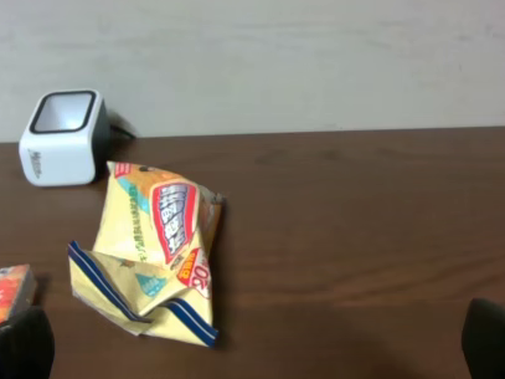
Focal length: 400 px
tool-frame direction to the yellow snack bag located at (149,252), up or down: down
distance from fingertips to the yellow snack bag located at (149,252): 25cm
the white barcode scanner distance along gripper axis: 38cm
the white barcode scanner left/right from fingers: left by 22cm
